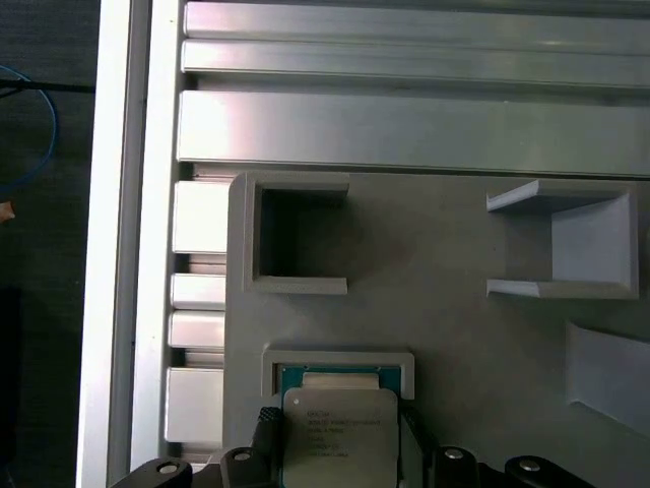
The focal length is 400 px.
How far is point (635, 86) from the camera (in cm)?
17.5
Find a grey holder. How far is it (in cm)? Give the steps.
Location: (594, 244)
Opposite edges: (562, 181), (562, 297)
Apparent size = 297 - 181 = 116 px
Physical size ≈ 3.8 cm
Depth = focal length * physical size / apparent size = 400 * 3.8 / 116 = 13.1 cm
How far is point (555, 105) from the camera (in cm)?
17.4
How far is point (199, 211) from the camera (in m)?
0.172
